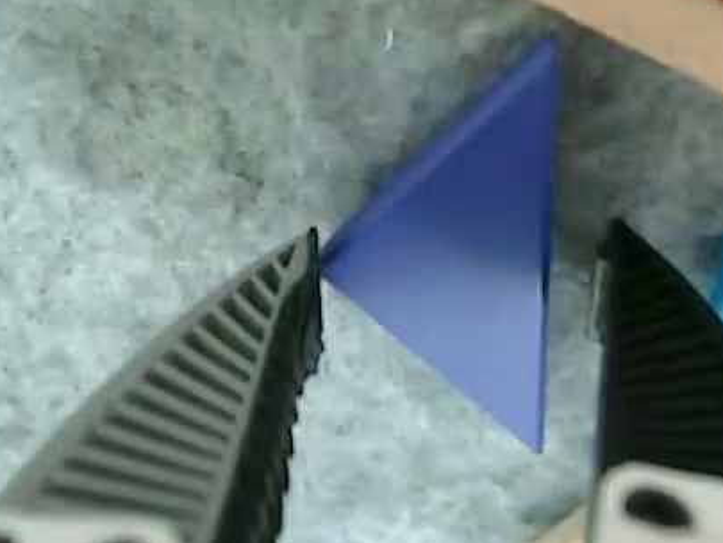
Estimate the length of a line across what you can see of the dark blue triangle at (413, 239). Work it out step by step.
Actual size ≈ 3.2 cm
Edge pixels: (332, 236), (549, 245)
Size in pixels = sqrt((549 - 332)^2 + (245 - 236)^2) = 217 px
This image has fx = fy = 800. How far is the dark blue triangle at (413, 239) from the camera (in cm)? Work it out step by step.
Distance from the camera = focal length * actual size / size in pixels = 800 * 3.2 / 217 = 11.8 cm
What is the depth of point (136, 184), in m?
0.127
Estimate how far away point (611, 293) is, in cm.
10.6
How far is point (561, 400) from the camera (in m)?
0.132
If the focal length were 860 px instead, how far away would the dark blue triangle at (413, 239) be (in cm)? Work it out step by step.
Distance from the camera = focal length * actual size / size in pixels = 860 * 3.2 / 217 = 12.7 cm
